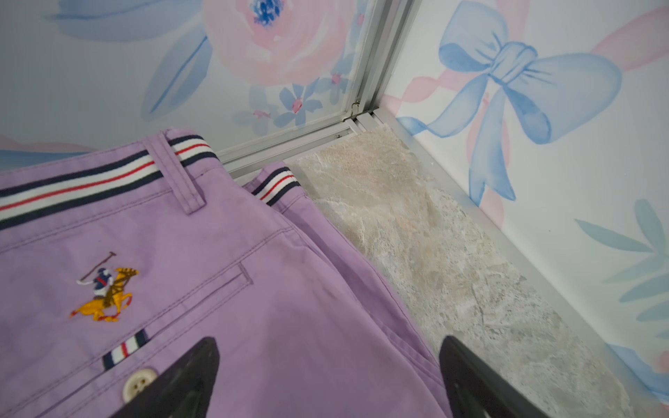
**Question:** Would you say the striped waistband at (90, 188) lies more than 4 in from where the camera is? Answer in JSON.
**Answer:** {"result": true}

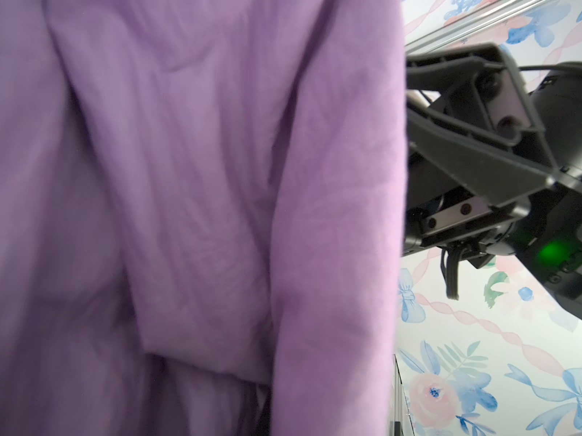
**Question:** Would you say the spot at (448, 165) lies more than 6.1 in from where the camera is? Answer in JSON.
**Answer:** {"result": false}

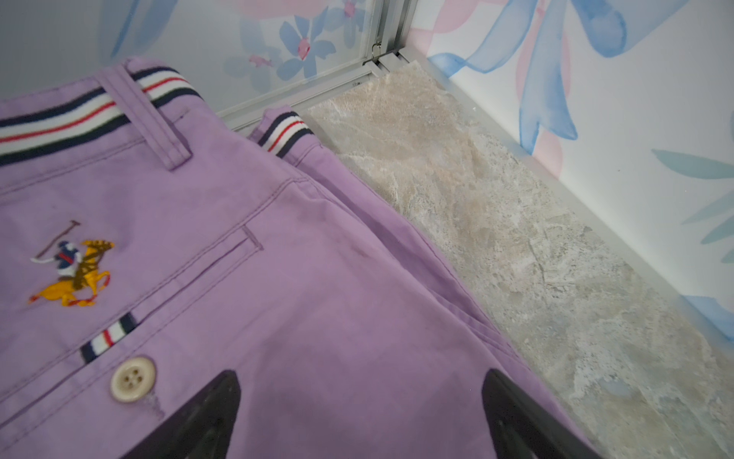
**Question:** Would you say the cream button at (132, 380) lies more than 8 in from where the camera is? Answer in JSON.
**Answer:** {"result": false}

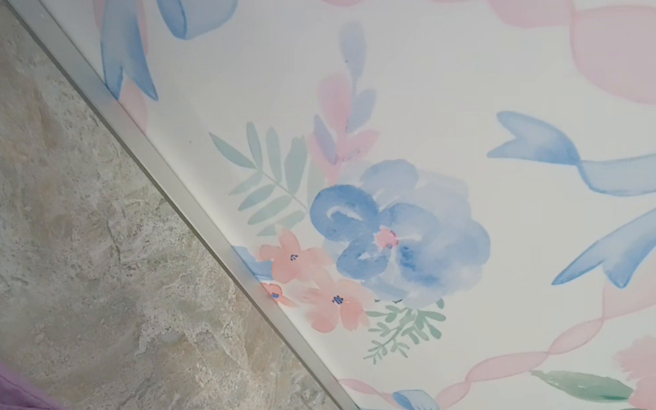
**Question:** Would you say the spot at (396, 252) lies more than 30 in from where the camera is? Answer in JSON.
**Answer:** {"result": false}

